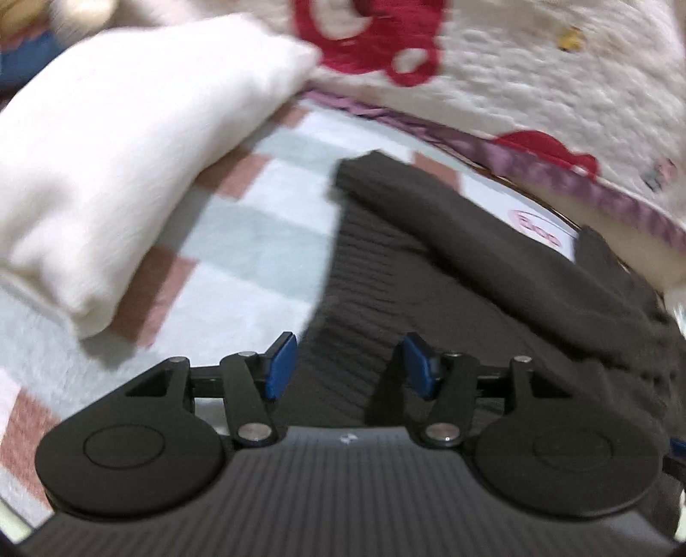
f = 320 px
> From the camera's point of view, which is nearer: the checked blanket at (240, 240) or the white pillow at (120, 163)? Use a full sentence.
Between the checked blanket at (240, 240) and the white pillow at (120, 163), the one more in the foreground is the white pillow.
> From the camera's point of view, which is nearer: pixel (411, 305) or the ribbed hem at (356, 326)? Use a full sentence.
Between pixel (411, 305) and the ribbed hem at (356, 326), the one more in the foreground is the ribbed hem at (356, 326).
> From the camera's point of view, which is nearer: pixel (405, 399) or pixel (585, 64)? Use a full sentence.
Between pixel (405, 399) and pixel (585, 64), the one more in the foreground is pixel (405, 399).
